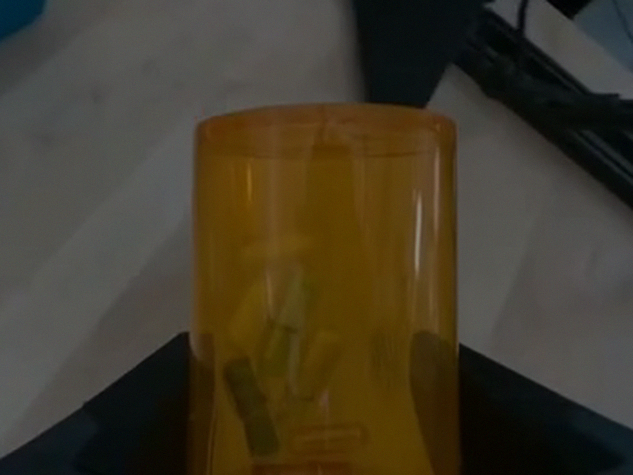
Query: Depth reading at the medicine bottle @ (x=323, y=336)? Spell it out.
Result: Eight centimetres
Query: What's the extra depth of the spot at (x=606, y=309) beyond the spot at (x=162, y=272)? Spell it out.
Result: Sixteen centimetres
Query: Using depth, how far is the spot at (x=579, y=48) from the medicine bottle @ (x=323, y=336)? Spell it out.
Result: Sixty-seven centimetres
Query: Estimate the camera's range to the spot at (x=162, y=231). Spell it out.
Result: Thirty-eight centimetres
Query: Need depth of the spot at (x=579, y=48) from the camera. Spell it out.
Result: Sixty-five centimetres
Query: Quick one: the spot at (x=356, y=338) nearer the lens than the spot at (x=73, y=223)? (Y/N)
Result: Y
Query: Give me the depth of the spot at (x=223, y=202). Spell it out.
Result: Eight centimetres
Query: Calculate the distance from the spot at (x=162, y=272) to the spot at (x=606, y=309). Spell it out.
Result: Thirty-eight centimetres
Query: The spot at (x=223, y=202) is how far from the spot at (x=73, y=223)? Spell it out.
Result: Thirty centimetres
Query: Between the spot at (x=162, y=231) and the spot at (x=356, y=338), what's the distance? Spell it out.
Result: Thirty-two centimetres
